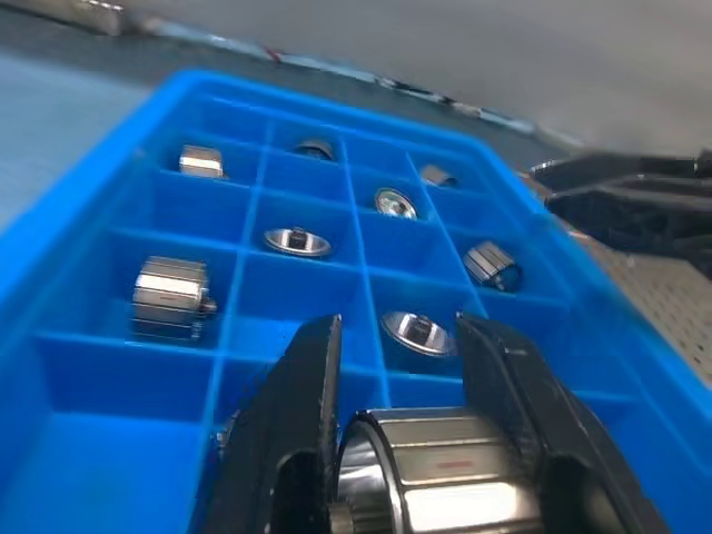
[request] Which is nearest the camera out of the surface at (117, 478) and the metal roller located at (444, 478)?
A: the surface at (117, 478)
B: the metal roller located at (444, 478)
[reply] B
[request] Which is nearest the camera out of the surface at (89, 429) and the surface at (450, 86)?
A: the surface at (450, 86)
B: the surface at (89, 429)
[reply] B
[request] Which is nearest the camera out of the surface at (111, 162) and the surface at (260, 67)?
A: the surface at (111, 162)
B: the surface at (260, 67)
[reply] A
